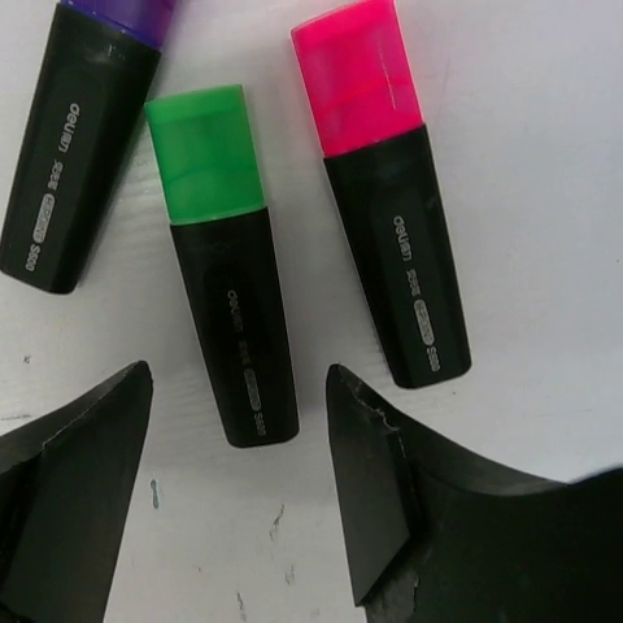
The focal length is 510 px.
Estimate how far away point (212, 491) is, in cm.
18.4
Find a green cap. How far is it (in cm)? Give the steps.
Position in the image: (207, 153)
Opposite edges: (192, 93), (218, 219)
Span in pixels = √((218 − 192)² + (219 − 93)²) = 129 px
Actual span ≈ 3.2 cm
Distance from the camera = focal length × actual span / span in pixels = 510 × 3.2 / 129 = 12.7 cm
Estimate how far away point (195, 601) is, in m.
0.200
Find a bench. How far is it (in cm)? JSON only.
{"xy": [570, 156], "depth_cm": 14.3}
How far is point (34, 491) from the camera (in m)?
0.072
